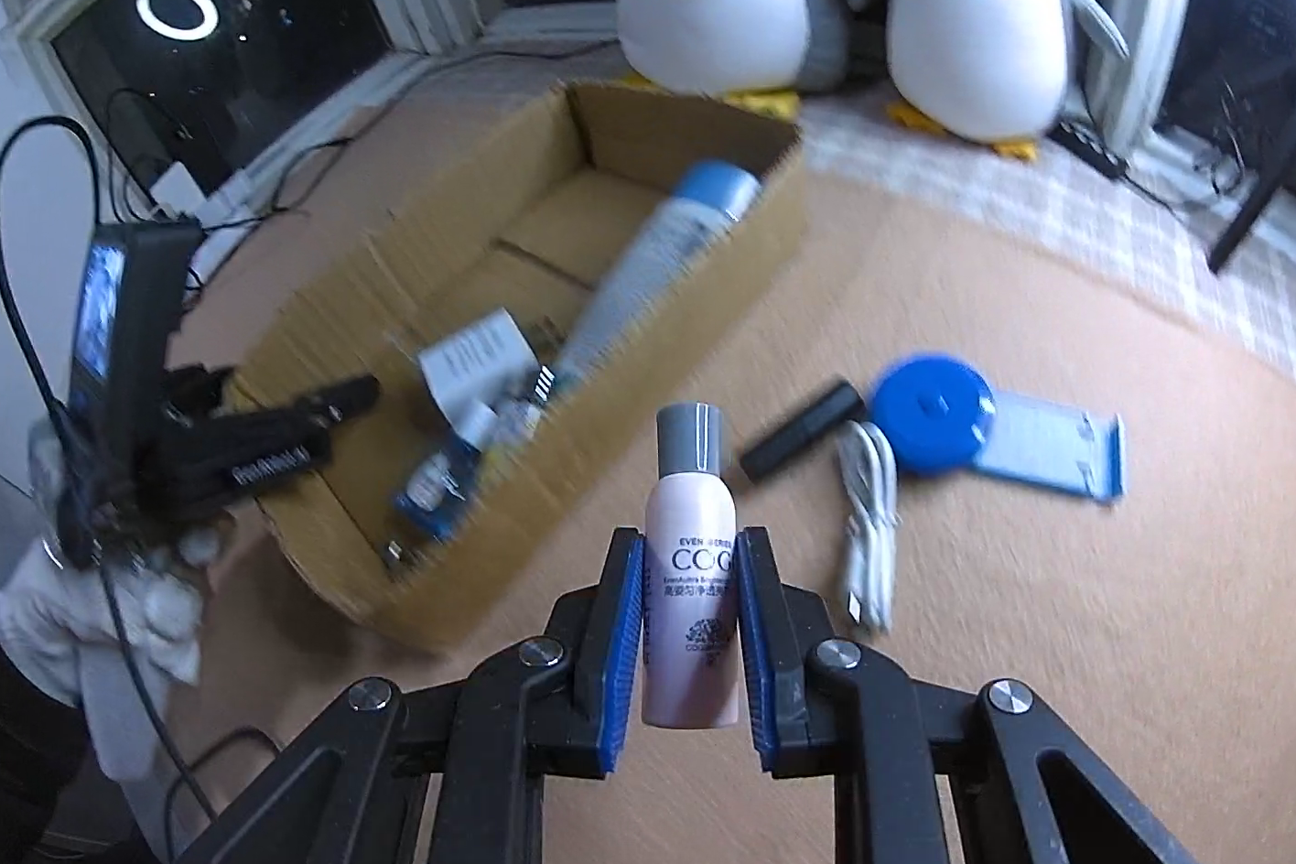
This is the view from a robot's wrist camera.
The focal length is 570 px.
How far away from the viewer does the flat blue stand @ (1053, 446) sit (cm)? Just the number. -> 19.5
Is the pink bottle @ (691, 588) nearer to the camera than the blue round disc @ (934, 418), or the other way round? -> pink bottle
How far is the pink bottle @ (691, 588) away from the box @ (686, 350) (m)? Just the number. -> 0.129
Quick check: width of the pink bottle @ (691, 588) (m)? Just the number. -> 0.018
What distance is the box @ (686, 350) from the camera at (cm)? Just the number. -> 22.1
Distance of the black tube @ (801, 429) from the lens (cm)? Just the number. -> 20.8
